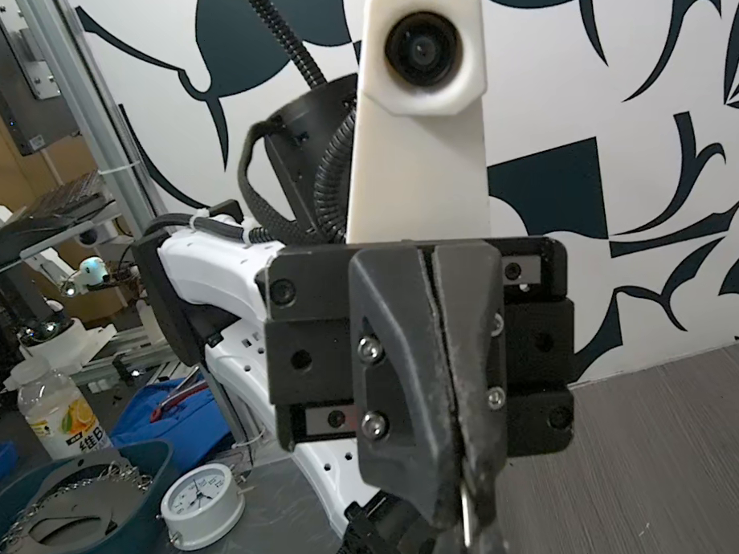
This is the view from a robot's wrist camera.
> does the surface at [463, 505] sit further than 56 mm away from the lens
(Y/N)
Y.
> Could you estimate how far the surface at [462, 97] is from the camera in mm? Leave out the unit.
154
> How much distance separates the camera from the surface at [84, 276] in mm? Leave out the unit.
1183
